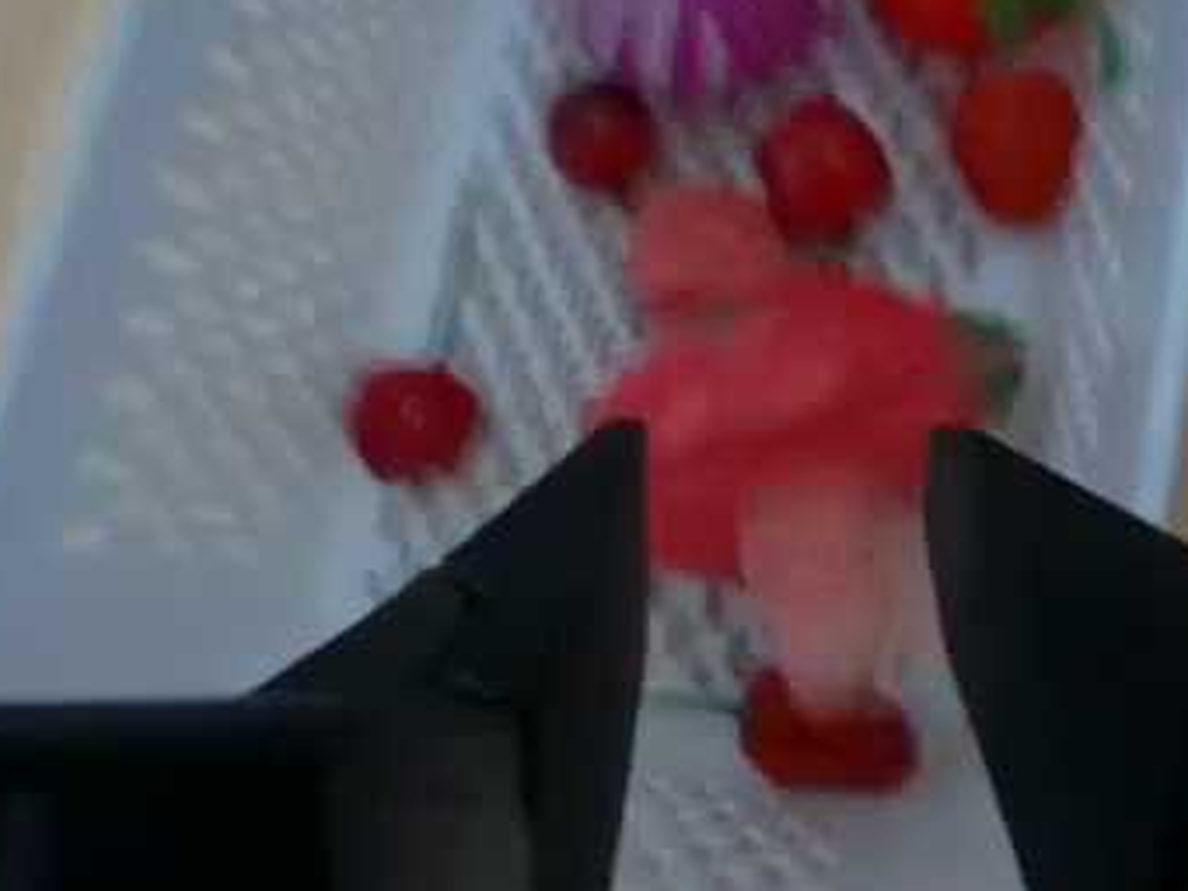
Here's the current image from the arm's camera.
I need the white perforated basket at pixel x=162, y=532 at the red cherry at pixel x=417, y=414. Do I move it left or right in the picture? Answer: right
Check this for me: is the red cherry narrower than 0.01 meters? True or false? Answer: false
Can you confirm whether the fruit at pixel x=822, y=158 is narrower than 0.053 meters? True or false? Answer: true
From the red cherry at pixel x=417, y=414 to the fruit at pixel x=822, y=158: what is the 3D move in camera-relative left/right, up/down and forward/back? [m] Answer: right by 0.075 meters / up by 0.047 meters / back by 0.012 meters
Tell me whether the fruit at pixel x=822, y=158 needs to go down or up in the image to reach the white perforated basket at pixel x=162, y=532. Answer: down
